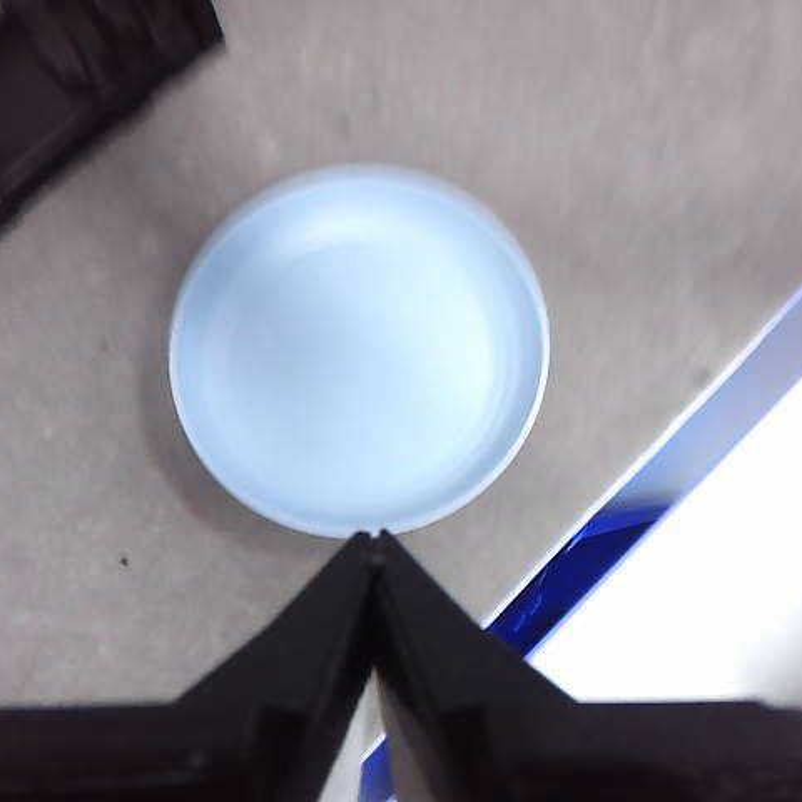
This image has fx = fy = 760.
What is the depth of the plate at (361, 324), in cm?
40.2
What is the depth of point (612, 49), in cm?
46.2
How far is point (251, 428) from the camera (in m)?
0.409
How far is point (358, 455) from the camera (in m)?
0.402
